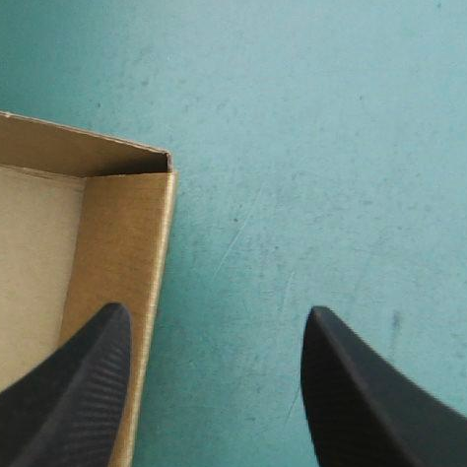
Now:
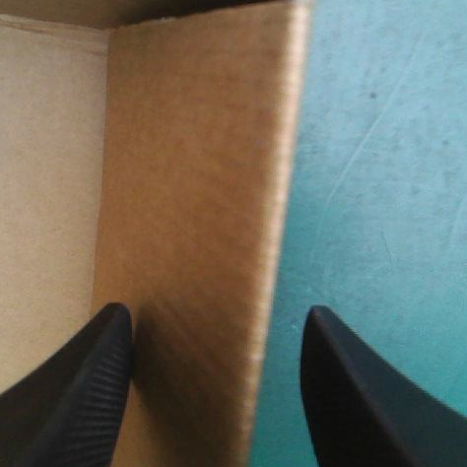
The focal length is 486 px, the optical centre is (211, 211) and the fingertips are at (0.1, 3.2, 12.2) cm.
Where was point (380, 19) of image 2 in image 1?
[238, 179]
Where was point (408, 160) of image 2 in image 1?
[256, 257]
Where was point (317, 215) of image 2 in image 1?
[205, 289]
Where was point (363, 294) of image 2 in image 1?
[233, 341]
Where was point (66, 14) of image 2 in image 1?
[63, 169]
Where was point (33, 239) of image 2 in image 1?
[23, 303]
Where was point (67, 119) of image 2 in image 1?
[56, 227]
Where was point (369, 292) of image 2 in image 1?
[238, 339]
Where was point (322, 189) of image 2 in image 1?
[208, 273]
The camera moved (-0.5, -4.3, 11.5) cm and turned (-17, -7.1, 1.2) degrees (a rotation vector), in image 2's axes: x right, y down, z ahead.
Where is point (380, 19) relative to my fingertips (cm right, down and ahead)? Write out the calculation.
In image 1: (238, 179)
Lens distortion: small
Without the rotation = (238, 179) rotated by (17, 7.1, -1.2) degrees = (301, 24)
Disparity in x = 301 - 380 = -79 px
Pixels from centre = 301 - 211 = 90 px
Depth = (focal length · move right - pixels from centre · move ahead) / disparity = (486 · (-0.5) - 90 · 11.5) / (-79) = (-243 - 1035) / (-79) = -1278 / (-79) = 16.2 cm
Right of the camera = (x - centre x) · depth / focal length = (380 - 211) · 16.2 / 486 = 5.6 cm
Down from the camera = (y - centre y) · depth / focal length = (19 - 211) · 16.2 / 486 = -6.4 cm
Offset = (right, down, depth) - fingertips = (5.6, -6.4, 16.2) - (0.1, 3.2, 12.2) = (5.5, -9.6, 4.0) cm
If I closed now, would that point be between the fingertips? no
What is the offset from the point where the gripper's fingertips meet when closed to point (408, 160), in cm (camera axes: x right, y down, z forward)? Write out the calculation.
In image 1: (256, 257)
Lens distortion: small
Without the rotation = (256, 257) rotated by (17, 7.1, -1.2) degrees = (319, 109)
Disparity in x = 319 - 408 = -89 px
Pixels from centre = 319 - 211 = 108 px
Depth = (focal length · move right - pixels from centre · move ahead) / disparity = (486 · (-0.5) - 108 · 11.5) / (-89) = (-243 - 1242) / (-89) = -1485 / (-89) = 16.7 cm
Right of the camera = (x - centre x) · depth / focal length = (408 - 211) · 16.7 / 486 = 6.8 cm
Down from the camera = (y - centre y) · depth / focal length = (160 - 211) · 16.7 / 486 = -1.8 cm
Offset = (right, down, depth) - fingertips = (6.8, -1.8, 16.7) - (0.1, 3.2, 12.2) = (6.7, -5.0, 4.5) cm
If I closed now, would that point be between the fingertips? no
